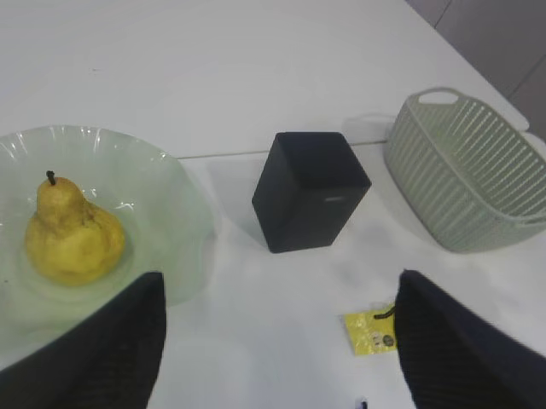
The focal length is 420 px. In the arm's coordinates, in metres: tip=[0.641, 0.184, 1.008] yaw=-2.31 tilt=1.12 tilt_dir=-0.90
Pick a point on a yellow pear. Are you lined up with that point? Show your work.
Yellow pear: pixel (74, 240)
Where the gripper would land if lowered vertically: below the picture
Offset right in the picture ≈ -0.098 m
Offset up in the picture ≈ 0.122 m
Picture right, in the arm's axes = (cos(yaw), sin(yaw)) = (cos(-2.31), sin(-2.31)) = (-0.674, -0.739)
Picture up, in the arm's axes = (-sin(yaw), cos(yaw)) = (0.739, -0.674)
Move = offset right * picture right + offset up * picture up = -0.098 * (-0.674, -0.739) + 0.122 * (0.739, -0.674) = (0.156, -0.010) m
Goal = tip + move = (0.641, 0.184) + (0.156, -0.010) = (0.797, 0.174) m
Length of the move = sqrt(0.156^2 + (-0.010)^2) = 0.156 m
Lined up (within 0.02 m)? 0.156 >= 0.02, so no
